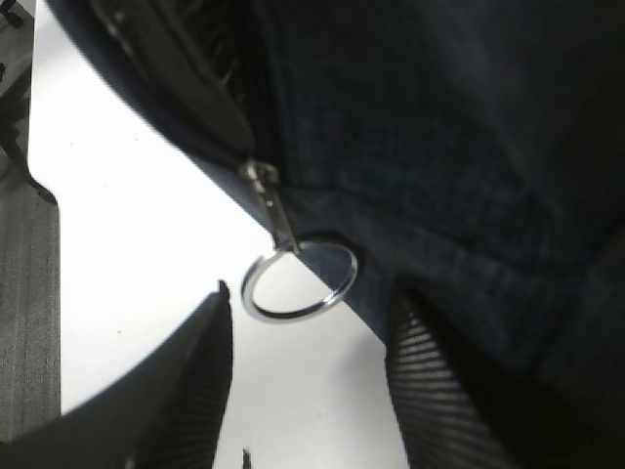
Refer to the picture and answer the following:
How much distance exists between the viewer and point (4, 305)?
1.39 m

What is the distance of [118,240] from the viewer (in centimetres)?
24.5

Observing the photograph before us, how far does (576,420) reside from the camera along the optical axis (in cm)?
6.6

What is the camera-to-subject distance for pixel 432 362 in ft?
0.29

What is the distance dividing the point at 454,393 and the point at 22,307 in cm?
154.9

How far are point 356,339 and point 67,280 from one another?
15.9 centimetres

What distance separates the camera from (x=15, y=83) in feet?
6.12

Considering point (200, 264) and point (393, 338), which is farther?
point (200, 264)

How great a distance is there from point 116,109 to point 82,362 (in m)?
0.16

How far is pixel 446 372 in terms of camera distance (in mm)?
81

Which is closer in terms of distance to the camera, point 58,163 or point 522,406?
point 522,406

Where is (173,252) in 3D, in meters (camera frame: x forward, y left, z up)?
(0.227, 0.067, -0.017)

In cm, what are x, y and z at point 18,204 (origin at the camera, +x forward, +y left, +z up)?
(162.7, 99.9, 4.0)

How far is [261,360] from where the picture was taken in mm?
182

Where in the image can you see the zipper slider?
[260, 176]

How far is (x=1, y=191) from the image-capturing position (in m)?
1.71

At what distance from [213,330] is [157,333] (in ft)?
0.40

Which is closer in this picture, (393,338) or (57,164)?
(393,338)
